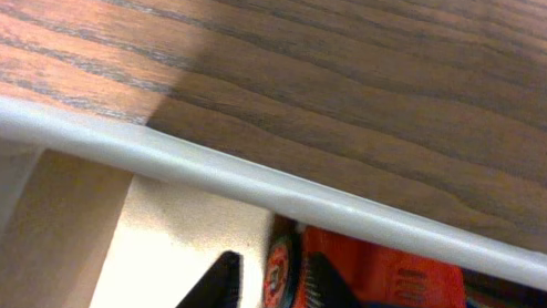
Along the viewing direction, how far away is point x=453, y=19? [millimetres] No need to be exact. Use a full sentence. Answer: Point x=453, y=19 is at a depth of 157 millimeters.
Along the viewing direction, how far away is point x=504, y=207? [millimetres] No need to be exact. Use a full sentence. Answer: Point x=504, y=207 is at a depth of 166 millimeters.
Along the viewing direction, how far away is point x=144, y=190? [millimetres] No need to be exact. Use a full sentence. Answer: Point x=144, y=190 is at a depth of 133 millimeters.
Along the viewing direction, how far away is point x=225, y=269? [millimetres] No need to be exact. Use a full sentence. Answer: Point x=225, y=269 is at a depth of 86 millimeters.
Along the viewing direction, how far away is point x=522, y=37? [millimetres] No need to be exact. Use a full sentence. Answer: Point x=522, y=37 is at a depth of 164 millimeters.
